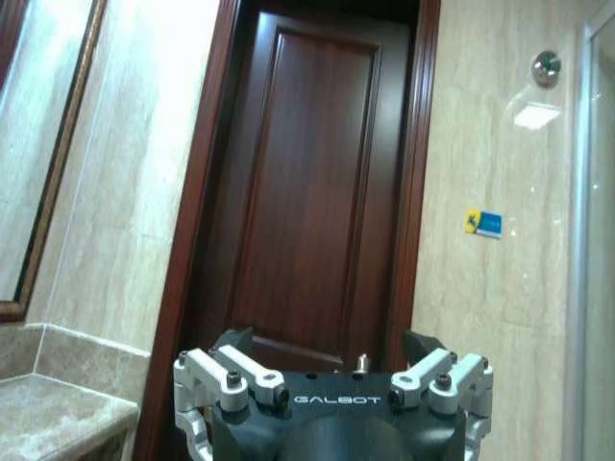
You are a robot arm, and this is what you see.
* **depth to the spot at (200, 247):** 99.4cm
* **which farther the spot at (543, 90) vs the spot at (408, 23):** the spot at (408, 23)
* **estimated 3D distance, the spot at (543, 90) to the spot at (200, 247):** 115.6cm
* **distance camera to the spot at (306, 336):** 99.5cm
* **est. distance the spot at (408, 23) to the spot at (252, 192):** 73.5cm
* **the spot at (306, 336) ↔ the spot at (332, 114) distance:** 57.9cm
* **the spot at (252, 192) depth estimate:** 107.5cm
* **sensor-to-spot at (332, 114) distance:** 110.2cm
